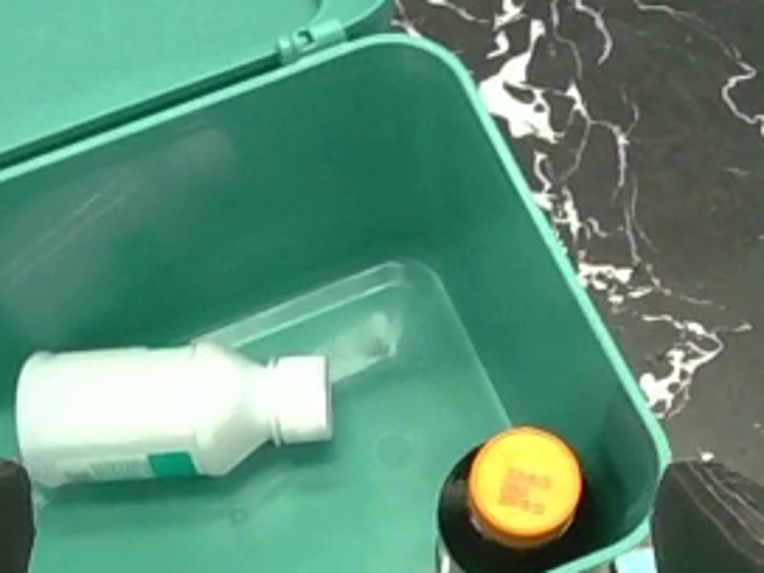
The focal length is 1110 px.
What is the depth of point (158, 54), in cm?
35.0
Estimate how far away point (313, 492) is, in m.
0.385
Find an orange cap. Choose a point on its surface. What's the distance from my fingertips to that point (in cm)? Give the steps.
Where the fingertips would meet: pixel (340, 480), depth ~ 14.9 cm
Orange cap: pixel (526, 478), depth ~ 28.4 cm
Ahead = object depth - fingertip depth = 28.4 - 14.9 = 13.5 cm
Right of the fingertips ~ 4.0 cm
Down from the fingertips ~ 1.5 cm
Total distance = sqrt(ahead**2 + right**2 + down**2) = sqrt(13.5**2 + 4.0**2 + 1.5**2) = 14.2 cm
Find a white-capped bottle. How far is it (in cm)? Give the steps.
Position in the image: (189, 408)
Edge pixels: (17, 420), (331, 403)
Apparent size = sqrt((331 - 17)**2 + (420 - 403)**2) = 314 px
True size ~ 10.1 cm
Depth = focal length * true size / apparent size = 1110 * 10.1 / 314 = 35.7 cm
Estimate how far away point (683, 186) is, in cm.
42.9
